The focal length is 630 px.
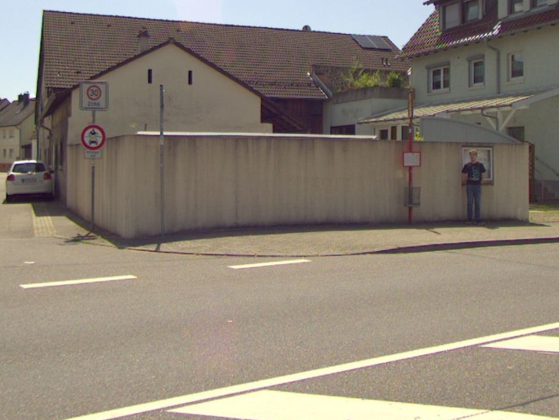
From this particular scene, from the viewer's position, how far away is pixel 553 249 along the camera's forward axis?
11.2m

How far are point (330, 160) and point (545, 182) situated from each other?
14.5m

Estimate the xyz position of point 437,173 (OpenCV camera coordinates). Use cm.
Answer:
(388, -90, 1606)

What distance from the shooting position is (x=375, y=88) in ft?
103

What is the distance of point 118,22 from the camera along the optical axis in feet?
119

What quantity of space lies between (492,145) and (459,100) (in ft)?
35.0

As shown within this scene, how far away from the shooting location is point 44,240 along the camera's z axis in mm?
11943

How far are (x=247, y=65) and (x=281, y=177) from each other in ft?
73.5

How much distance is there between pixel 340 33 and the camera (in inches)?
1676

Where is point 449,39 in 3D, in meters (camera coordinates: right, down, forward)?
(7.68, -7.46, 29.01)

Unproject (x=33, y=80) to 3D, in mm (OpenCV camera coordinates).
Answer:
(-16418, -8232, 40479)

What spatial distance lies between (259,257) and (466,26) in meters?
22.6

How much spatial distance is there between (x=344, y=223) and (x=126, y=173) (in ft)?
16.0

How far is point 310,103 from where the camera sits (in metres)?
36.3

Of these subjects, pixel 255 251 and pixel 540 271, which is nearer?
pixel 540 271

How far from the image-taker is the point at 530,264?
9550 millimetres

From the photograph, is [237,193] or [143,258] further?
[237,193]

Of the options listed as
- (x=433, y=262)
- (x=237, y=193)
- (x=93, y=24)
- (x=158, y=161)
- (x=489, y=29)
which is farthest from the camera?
(x=93, y=24)

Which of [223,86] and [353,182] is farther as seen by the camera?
[223,86]

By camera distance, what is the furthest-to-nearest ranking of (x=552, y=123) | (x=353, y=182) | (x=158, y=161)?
(x=552, y=123) > (x=353, y=182) > (x=158, y=161)

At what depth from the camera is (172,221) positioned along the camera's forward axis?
1315cm

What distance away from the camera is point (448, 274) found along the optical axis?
857 cm

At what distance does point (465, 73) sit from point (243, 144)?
18.6 m
